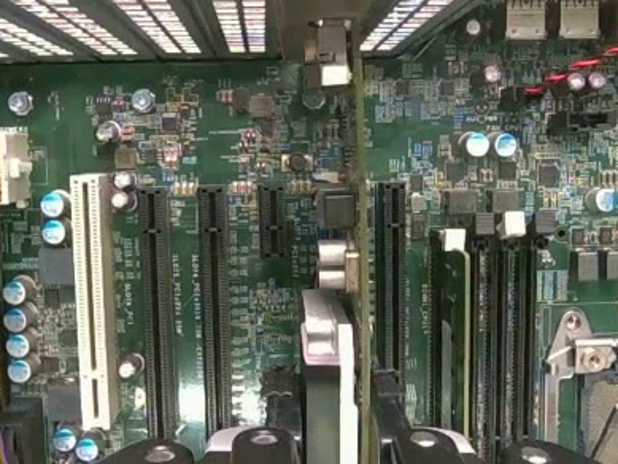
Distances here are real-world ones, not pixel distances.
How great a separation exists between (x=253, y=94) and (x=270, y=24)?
0.192 ft

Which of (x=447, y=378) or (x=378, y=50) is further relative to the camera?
(x=447, y=378)

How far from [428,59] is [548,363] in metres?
0.118

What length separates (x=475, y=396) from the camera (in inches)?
9.05

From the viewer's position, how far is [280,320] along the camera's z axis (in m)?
0.224

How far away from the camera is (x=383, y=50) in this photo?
20.0cm

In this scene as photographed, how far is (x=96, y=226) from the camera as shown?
20.3 centimetres

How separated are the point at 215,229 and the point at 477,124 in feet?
0.324

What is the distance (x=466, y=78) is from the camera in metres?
0.217

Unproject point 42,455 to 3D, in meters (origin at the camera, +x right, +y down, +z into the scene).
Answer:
(-0.093, 0.077, 0.217)

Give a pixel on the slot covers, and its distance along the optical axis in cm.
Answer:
(169, 18), 14.6 cm

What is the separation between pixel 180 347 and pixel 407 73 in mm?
125

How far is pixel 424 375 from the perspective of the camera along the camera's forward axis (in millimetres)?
229

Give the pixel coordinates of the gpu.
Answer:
(326, 371)

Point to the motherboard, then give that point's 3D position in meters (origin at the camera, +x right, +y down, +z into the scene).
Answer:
(185, 129), at (-0.043, -0.035, 0.214)

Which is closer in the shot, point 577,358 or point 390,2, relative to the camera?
point 390,2

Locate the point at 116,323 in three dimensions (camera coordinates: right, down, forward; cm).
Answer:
(-6.7, 3.2, 21.9)

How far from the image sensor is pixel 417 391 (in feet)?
0.751

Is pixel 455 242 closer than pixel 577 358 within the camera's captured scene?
Yes

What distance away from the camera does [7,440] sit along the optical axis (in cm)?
19.9
